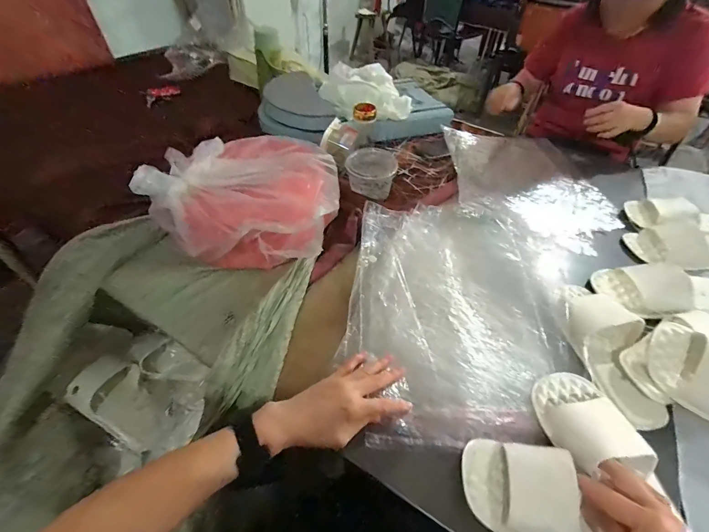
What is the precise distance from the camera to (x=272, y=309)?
1.691 ft

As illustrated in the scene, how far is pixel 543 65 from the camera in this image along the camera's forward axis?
98.4 cm

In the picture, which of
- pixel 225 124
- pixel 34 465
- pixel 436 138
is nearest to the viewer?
pixel 34 465

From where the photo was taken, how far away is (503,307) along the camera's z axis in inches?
21.14

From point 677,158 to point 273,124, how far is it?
2229 millimetres

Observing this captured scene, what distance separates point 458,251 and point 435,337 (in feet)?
0.567

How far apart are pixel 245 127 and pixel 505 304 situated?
1229 mm

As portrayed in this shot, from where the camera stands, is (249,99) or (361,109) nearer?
(361,109)

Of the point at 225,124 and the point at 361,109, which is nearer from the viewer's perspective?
the point at 361,109

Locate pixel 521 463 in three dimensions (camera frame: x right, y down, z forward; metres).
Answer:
(0.193, 0.228, 0.383)

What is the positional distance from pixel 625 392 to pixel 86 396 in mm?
927

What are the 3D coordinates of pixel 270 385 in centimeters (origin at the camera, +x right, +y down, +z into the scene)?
(-11.8, 16.9, 46.8)

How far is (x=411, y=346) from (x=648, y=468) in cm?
30.7

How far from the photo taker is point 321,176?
1.846 ft

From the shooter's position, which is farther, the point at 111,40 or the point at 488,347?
the point at 111,40

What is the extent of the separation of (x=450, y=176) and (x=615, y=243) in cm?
36.1

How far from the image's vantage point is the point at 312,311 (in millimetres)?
550

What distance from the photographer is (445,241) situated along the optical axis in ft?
1.999

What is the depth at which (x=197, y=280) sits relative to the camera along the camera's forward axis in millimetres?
588

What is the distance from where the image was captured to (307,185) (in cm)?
53.9

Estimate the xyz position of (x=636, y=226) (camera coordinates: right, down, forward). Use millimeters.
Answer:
(573, -80, 674)

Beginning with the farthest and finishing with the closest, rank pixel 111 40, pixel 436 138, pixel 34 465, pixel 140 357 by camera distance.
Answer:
pixel 111 40
pixel 436 138
pixel 140 357
pixel 34 465

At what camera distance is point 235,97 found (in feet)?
4.030
